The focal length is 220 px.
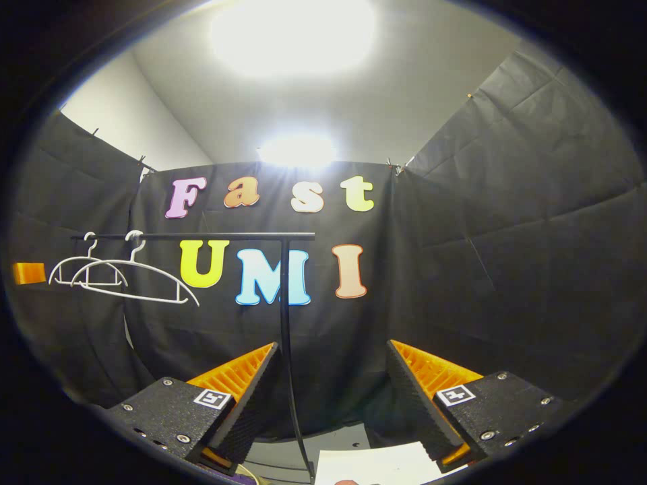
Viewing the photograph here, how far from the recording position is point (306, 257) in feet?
3.525

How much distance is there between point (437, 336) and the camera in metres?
0.608

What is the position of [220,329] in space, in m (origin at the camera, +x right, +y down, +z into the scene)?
(-0.508, 0.470, 0.879)

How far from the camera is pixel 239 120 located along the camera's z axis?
2.124 m

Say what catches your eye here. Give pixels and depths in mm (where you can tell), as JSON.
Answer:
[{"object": "rail", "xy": [196, 236], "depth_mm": 424}, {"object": "white sheet", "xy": [372, 465]}]

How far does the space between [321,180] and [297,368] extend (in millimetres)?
1202

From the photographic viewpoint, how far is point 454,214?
0.643 m

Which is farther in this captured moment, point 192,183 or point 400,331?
point 192,183

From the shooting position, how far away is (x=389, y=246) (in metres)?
1.118

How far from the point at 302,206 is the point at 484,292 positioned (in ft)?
3.315

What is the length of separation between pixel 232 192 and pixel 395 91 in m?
2.018

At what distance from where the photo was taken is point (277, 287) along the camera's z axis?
39.32 inches

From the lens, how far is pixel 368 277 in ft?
3.505

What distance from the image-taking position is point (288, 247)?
0.440m

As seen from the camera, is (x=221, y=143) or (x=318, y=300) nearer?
(x=318, y=300)

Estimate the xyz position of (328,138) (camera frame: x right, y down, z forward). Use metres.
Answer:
(0.055, -1.639, 2.663)

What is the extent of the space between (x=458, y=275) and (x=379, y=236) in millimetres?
608

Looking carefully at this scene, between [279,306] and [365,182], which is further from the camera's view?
[365,182]
